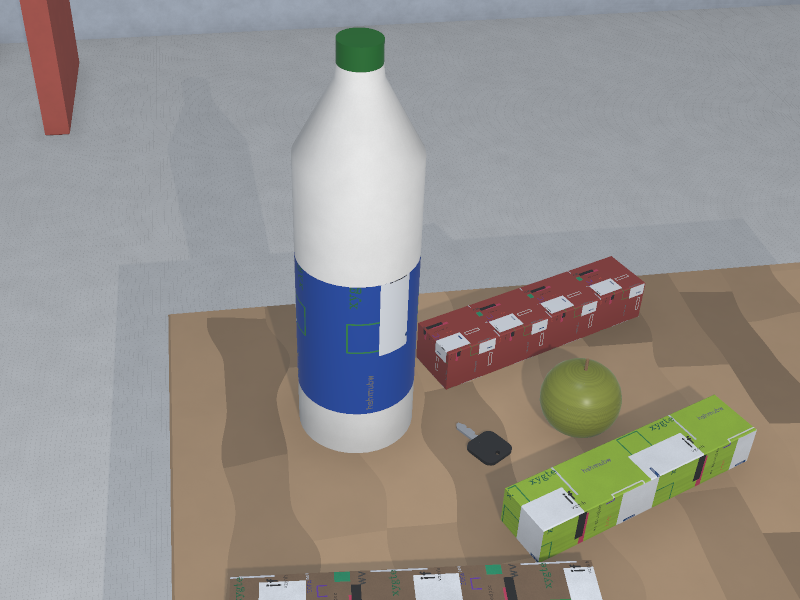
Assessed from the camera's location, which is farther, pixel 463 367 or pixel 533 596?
pixel 463 367

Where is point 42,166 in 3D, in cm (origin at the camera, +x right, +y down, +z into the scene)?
(-82.2, -30.7, 243.8)

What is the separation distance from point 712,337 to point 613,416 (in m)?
0.179

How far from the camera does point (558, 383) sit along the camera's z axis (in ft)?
2.592

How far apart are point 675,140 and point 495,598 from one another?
2.143 m

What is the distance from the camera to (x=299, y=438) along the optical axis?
0.805 m

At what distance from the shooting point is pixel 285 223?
2.284m

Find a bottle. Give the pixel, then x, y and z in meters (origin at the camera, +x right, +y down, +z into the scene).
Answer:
(357, 253), at (-0.027, -0.030, 0.684)

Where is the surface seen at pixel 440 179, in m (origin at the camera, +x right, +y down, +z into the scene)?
(0.094, -0.279, 2.451)

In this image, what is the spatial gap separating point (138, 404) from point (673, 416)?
1.226 meters

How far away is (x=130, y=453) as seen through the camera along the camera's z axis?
5.675 feet

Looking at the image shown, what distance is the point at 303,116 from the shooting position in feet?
8.772

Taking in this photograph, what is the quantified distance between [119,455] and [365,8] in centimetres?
180.6

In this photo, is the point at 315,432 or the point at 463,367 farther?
the point at 463,367

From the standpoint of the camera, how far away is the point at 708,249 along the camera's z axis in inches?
88.93

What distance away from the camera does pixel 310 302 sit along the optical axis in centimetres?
72.4

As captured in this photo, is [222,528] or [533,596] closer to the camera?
[533,596]

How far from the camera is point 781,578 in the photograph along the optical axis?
715mm

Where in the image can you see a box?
(625, 477)
